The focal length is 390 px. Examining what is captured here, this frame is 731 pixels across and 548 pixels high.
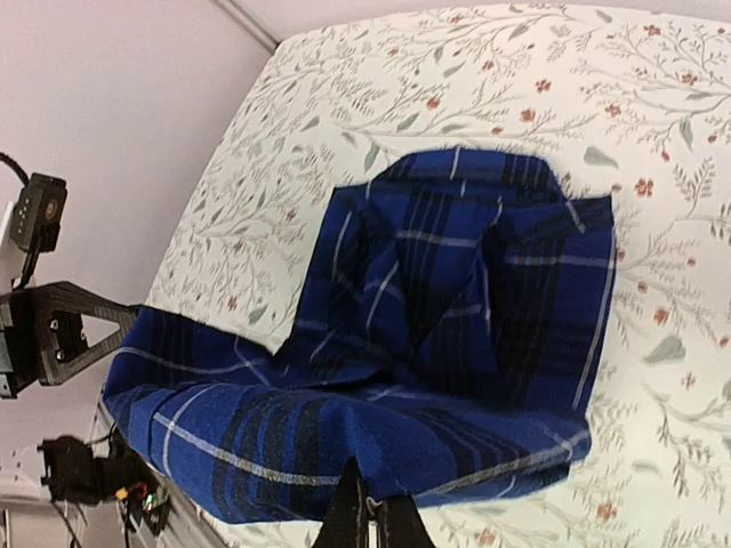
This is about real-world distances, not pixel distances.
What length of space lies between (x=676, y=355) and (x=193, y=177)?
0.712m

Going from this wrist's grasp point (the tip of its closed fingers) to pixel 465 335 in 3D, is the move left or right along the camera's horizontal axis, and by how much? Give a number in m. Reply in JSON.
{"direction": "right", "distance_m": 0.066}

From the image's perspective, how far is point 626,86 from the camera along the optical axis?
0.270 meters

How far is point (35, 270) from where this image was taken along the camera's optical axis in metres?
0.447

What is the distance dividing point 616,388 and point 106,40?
0.761 meters

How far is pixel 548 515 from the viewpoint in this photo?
0.692 feet

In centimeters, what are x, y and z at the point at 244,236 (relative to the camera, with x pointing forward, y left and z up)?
(47.3, 15.4, 4.4)

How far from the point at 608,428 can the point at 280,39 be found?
2.560 ft

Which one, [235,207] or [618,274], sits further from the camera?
[235,207]

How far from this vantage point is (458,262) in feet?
0.956

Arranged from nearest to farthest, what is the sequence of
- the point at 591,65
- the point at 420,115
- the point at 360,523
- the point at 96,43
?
the point at 360,523 → the point at 591,65 → the point at 420,115 → the point at 96,43

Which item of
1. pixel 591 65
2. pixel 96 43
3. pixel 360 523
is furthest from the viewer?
pixel 96 43

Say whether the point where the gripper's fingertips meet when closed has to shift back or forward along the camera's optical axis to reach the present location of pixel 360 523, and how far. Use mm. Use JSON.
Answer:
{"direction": "back", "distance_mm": 29}

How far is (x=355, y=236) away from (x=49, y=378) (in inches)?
10.95

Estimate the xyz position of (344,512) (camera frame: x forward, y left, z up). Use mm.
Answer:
(67, 5, -47)

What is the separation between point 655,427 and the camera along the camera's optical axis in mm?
194

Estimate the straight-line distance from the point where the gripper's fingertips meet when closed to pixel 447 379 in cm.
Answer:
17.8

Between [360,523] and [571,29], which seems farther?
[571,29]

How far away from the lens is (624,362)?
8.65 inches

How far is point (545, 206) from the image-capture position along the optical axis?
0.267 metres

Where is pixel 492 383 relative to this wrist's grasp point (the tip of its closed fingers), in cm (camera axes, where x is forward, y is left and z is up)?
(15.3, -8.3, -2.2)

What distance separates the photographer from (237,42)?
624 millimetres

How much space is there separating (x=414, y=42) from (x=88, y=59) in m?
0.490

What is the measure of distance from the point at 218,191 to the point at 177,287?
0.155 meters

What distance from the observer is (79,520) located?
1.753ft

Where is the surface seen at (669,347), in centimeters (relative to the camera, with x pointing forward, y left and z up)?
(20.5, -20.3, -5.1)

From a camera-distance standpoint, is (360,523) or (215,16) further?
(215,16)
